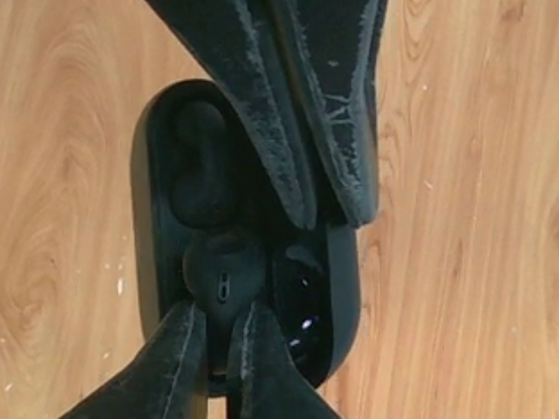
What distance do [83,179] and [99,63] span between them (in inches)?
2.56

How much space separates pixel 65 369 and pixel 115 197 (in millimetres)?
97

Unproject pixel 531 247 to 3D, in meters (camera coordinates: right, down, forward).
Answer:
(0.181, 0.028, 0.563)

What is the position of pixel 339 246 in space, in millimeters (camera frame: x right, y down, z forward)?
(11, 7, 151)

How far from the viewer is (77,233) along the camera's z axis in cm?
41.3

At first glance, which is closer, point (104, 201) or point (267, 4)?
point (267, 4)

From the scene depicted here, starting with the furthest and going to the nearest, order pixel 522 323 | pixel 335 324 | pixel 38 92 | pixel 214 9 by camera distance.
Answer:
pixel 522 323
pixel 38 92
pixel 335 324
pixel 214 9

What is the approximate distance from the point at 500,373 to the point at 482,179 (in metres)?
0.137

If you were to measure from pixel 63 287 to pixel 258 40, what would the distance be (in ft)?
1.072

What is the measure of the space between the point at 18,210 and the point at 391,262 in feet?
0.782

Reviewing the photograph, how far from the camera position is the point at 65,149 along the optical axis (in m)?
0.411

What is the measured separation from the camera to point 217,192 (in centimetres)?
15.2

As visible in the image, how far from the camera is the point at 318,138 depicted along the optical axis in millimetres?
125

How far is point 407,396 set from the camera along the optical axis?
509 millimetres

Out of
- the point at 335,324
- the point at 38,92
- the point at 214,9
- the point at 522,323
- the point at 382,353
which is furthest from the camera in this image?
the point at 522,323

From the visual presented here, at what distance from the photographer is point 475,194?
0.540 meters

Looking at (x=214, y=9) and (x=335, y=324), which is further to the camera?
(x=335, y=324)

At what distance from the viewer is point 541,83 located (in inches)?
22.50

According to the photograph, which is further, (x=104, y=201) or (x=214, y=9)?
(x=104, y=201)

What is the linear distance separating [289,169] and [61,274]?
303 mm

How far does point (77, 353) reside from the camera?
0.410 meters

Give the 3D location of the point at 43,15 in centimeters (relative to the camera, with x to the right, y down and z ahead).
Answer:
(-12.6, -10.4, 40.8)

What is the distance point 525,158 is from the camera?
0.562 m
